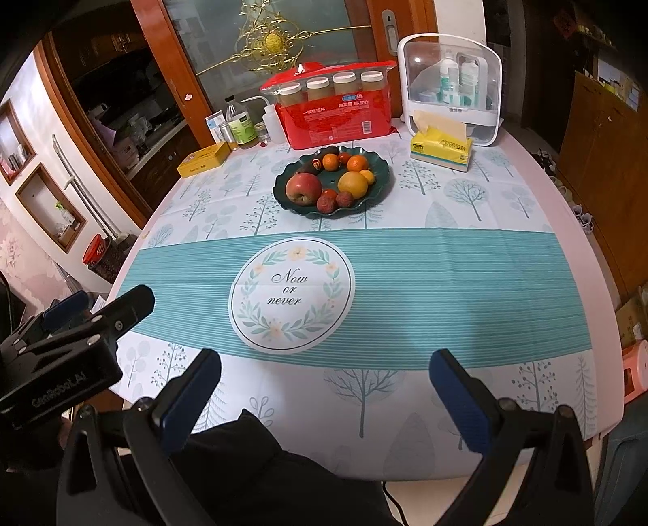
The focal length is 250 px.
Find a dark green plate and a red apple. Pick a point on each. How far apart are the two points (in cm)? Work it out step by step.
Dark green plate: at (381, 178), depth ~ 44.5 cm
Red apple: at (304, 188), depth ~ 41.6 cm
Offset in the image plane ~ 15.0 cm
Depth offset = 44.5 - 41.6 = 2.9 cm
Distance = sqrt(offset in the image plane**2 + depth offset**2) = sqrt(15.0**2 + 2.9**2) = 15.3 cm
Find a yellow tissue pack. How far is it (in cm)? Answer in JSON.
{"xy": [442, 152], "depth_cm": 43.5}
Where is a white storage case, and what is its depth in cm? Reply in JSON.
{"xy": [454, 89], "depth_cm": 39.7}
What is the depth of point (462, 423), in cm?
7.3
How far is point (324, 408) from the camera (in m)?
0.266
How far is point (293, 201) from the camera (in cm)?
44.1
